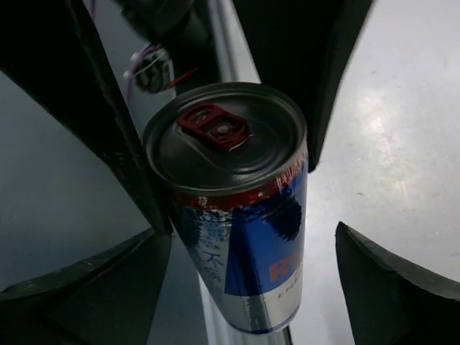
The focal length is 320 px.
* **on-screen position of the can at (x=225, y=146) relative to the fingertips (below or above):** above
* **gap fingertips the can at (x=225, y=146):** 2.6 inches
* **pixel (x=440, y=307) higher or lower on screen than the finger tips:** lower
